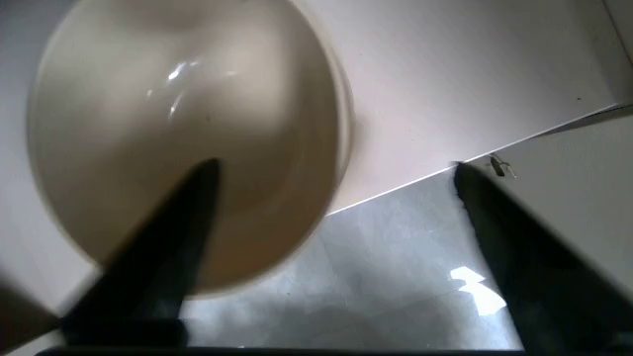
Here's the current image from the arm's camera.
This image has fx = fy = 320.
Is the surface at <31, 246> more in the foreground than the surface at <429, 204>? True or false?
True.

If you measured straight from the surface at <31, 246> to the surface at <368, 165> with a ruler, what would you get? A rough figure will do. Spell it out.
Two hundred fifty-two millimetres.

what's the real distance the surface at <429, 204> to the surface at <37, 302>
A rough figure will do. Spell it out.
Five hundred sixty-five millimetres.

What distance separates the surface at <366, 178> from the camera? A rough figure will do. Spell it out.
Two hundred thirteen millimetres.

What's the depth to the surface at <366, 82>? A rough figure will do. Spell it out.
Two hundred eleven millimetres.

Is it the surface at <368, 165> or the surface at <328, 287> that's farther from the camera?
The surface at <328, 287>.

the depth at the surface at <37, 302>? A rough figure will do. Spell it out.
Two hundred thirty-six millimetres.

